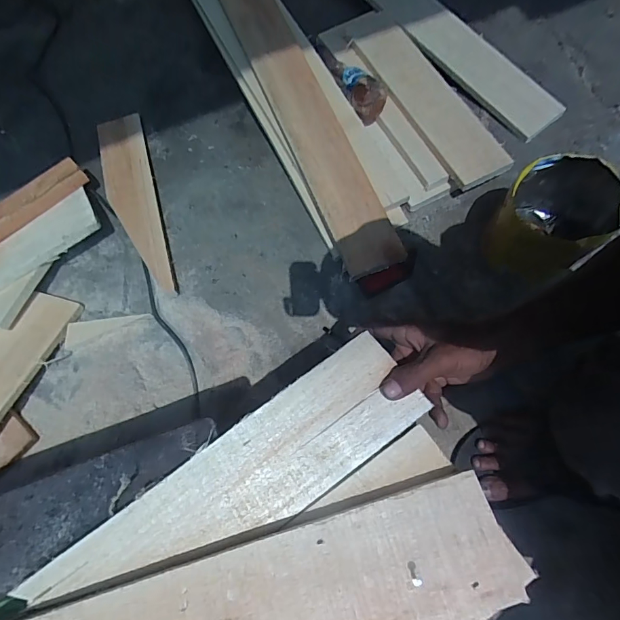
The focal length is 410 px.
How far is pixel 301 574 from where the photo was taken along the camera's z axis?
0.34 m

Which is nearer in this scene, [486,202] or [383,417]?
[383,417]

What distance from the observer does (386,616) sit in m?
0.32

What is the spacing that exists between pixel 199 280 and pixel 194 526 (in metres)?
0.46

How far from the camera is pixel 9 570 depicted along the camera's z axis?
0.40 m

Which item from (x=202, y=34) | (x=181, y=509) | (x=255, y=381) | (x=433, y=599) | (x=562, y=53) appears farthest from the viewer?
(x=202, y=34)

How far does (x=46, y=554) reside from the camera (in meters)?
0.40

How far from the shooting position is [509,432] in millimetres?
575

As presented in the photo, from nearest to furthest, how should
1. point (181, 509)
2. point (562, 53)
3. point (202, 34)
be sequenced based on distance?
point (181, 509) → point (562, 53) → point (202, 34)

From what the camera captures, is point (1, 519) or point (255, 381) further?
point (255, 381)

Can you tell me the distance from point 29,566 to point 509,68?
102.8 centimetres

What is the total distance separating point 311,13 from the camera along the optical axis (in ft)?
2.75

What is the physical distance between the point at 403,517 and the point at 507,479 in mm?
297

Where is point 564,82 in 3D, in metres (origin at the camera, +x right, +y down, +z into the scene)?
(0.478, -0.428, 0.770)

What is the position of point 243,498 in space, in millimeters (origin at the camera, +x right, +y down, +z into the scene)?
(-62, 176, 381)

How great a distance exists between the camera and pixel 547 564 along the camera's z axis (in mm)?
564

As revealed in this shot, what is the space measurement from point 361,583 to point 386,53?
81.9cm

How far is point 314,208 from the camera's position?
721mm

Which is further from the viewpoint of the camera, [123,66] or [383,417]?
[123,66]

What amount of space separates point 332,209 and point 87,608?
0.58m

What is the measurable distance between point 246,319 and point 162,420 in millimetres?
213

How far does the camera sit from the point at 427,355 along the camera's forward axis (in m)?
0.38

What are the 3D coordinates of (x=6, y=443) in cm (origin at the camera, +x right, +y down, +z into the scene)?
(-48.7, 21.5, 65.7)
